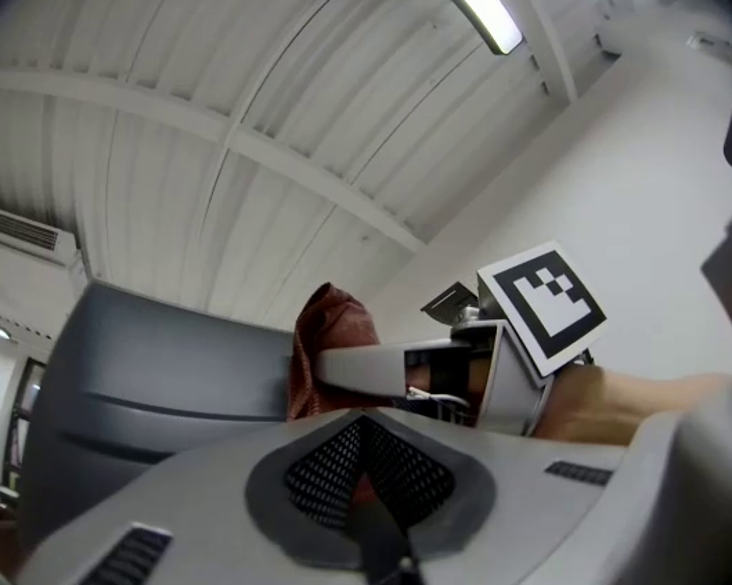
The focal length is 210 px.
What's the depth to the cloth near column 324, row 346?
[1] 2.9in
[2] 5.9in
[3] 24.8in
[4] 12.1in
[2]
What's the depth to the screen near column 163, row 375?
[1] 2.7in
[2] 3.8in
[2]
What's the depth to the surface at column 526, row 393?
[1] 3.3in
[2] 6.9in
[1]
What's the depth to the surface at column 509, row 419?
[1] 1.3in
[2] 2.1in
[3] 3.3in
[3]
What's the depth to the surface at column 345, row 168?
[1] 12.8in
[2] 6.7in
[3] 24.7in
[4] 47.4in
[4]
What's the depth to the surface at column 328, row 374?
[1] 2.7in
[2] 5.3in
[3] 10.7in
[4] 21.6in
[2]
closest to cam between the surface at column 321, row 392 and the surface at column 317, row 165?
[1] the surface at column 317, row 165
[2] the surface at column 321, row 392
[2]
